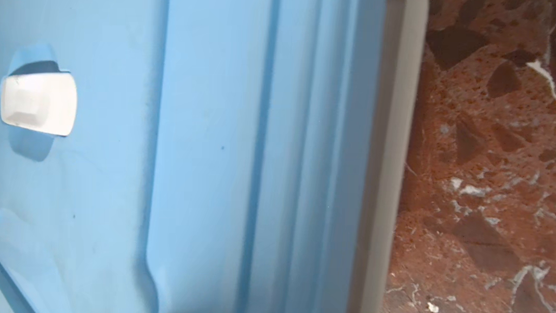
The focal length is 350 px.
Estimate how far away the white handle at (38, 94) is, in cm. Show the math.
Actual size: about 2.7 cm
Endpoints: (35, 131), (41, 73)
Size in pixels = sqrt((41 - 35)^2 + (131 - 73)^2) = 58 px
Depth = focal length * actual size / size in pixels = 350 * 2.7 / 58 = 16.3 cm
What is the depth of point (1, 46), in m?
0.227
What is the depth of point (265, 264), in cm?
7.5
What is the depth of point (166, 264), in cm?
10.0
